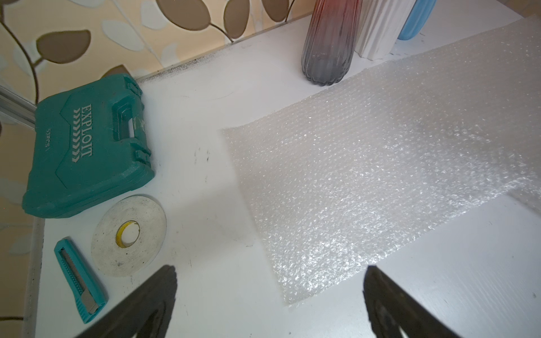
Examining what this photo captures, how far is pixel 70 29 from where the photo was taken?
14.66 inches

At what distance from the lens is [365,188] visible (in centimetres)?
31.7

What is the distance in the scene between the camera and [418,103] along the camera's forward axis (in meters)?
0.369

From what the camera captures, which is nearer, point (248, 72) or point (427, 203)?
point (427, 203)

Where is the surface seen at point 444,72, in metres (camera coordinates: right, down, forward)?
(0.364, -0.185, 0.391)

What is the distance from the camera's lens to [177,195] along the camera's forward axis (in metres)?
0.345

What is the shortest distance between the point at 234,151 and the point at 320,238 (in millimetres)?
213

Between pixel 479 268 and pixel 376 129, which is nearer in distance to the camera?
pixel 479 268

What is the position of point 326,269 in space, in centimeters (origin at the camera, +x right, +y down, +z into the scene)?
(8.4, 14.1, 27.8)

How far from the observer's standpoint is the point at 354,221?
29.9 centimetres

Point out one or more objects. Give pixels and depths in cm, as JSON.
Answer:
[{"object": "bubble wrap", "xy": [381, 163], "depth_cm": 33.1}, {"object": "blue vase", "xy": [416, 20], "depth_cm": 39.6}, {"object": "white vase", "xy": [381, 26], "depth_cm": 36.5}, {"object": "tape roll", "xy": [128, 236], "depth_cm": 31.9}, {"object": "utility knife", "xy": [77, 281], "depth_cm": 29.5}]

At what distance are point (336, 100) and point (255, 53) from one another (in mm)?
232

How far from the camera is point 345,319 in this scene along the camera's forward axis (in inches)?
9.99

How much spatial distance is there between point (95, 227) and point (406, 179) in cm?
54.5

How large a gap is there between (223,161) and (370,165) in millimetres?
267

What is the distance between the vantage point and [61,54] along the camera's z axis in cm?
39.5

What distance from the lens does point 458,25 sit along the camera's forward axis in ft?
1.437

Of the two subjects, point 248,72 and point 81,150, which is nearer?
point 81,150
